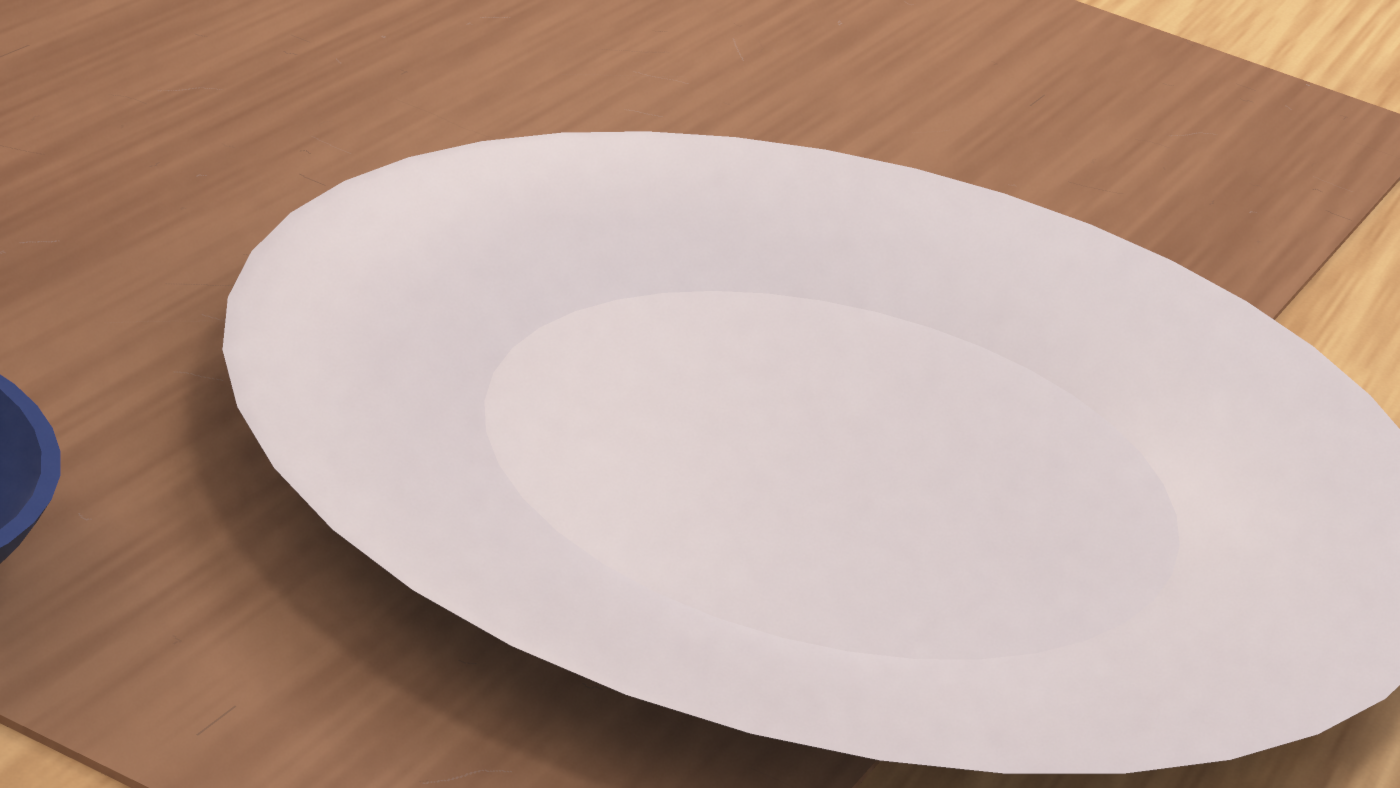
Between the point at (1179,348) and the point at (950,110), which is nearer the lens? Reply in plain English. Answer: It's the point at (1179,348).
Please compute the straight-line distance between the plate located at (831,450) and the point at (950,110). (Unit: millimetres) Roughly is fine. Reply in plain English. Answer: Approximately 191 mm.
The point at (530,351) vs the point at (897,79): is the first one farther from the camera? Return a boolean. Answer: False
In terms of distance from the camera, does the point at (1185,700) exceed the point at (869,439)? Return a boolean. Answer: False
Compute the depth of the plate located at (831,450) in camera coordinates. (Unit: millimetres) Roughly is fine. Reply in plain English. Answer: Its depth is about 576 mm.
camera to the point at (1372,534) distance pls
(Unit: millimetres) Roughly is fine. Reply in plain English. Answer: Maybe 566 mm.
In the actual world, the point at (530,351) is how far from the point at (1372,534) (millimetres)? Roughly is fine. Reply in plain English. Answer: Around 160 mm.
